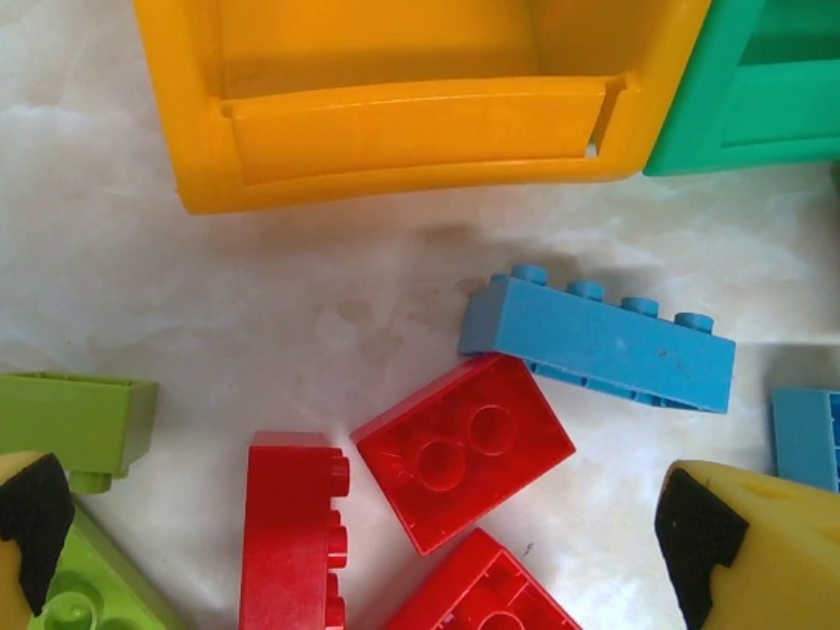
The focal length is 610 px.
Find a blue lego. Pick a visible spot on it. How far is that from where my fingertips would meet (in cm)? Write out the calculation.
Where the fingertips would meet: at (361, 487), depth ≈ 9.4 cm
Blue lego: at (575, 339), depth ≈ 14.9 cm
Forward = object depth − fingertip depth = 14.9 − 9.4 = 5.5 cm
Right of the fingertips ≈ 5.4 cm
Down from the fingertips ≈ -1.6 cm
Total distance = √(forward² + right² + down²) = √(5.5² + 5.4² + (-1.6)²) = 7.9 cm
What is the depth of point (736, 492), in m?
0.078
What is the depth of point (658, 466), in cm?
17.9
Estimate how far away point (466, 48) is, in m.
0.190
